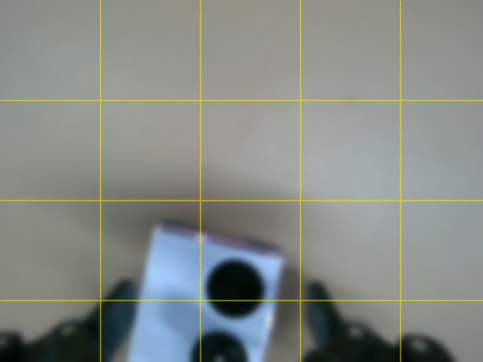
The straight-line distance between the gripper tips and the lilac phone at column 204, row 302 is 13 mm.
